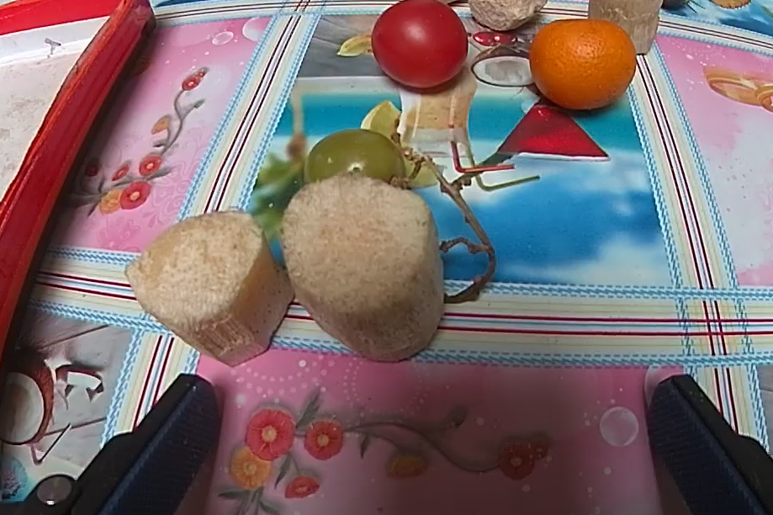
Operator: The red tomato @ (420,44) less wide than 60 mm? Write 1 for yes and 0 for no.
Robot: 1
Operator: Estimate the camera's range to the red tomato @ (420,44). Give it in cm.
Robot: Estimated at 15.6 cm.
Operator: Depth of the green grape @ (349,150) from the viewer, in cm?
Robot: The depth is 12.5 cm.
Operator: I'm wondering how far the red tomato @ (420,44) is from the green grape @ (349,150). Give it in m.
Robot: Around 0.052 m, point to point.
